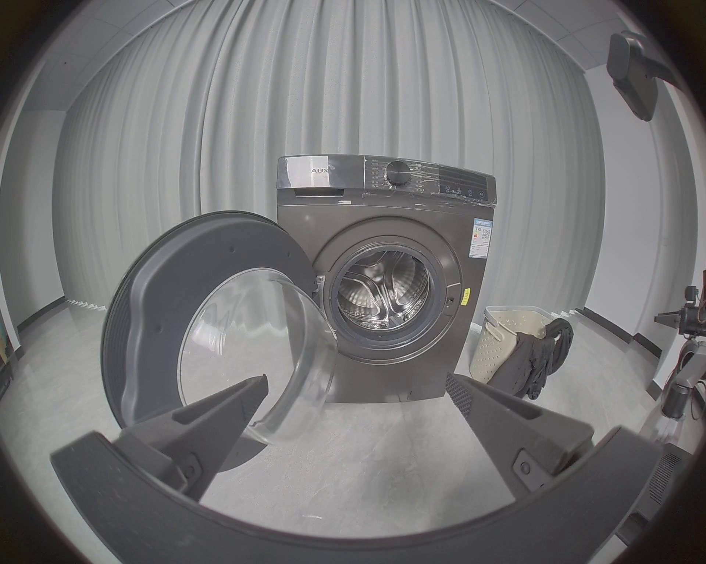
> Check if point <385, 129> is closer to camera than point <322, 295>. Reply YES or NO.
NO
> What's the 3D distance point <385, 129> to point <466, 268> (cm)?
79.4 centimetres
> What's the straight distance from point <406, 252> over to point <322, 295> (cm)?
25.9 centimetres
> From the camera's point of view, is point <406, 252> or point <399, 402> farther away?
point <399, 402>
